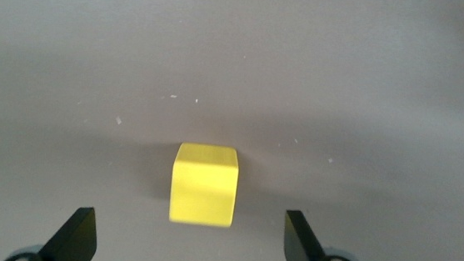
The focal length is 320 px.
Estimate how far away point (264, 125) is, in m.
0.284
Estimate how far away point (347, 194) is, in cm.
29.4
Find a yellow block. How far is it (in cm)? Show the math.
Pixel: (206, 169)
Endpoints: (200, 223), (208, 145)
Span in the image = sqrt((208 - 200)^2 + (223 - 145)^2) = 78 px
Real span ≈ 6.5 cm
Distance from the camera = focal length * real span / span in the image = 320 * 6.5 / 78 = 26.7 cm
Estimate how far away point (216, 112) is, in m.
0.283
